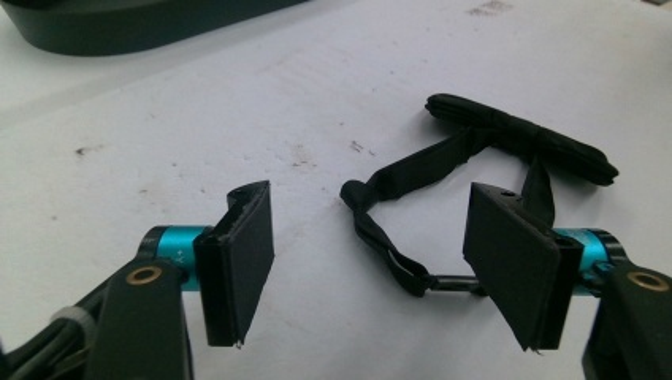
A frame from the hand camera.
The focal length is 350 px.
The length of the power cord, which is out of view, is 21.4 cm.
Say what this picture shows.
A robot gripper with two black jaws is held open above a white surface where a looped black fabric item lies.
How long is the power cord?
The power cord is 21.4 cm long.
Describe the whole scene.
Two black gripper jaws with bright blue fittings reach in over a white surface with a few dark marks. A black fabric strap forms a loop on the surface, with a thicker bundle at its far end. Part of a dark object with a rounded edge shows at the top left.
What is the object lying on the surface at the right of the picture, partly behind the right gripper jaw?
A loop of black fabric strap with a rolled bundle
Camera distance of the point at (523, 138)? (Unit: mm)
Roughly 188 millimeters.
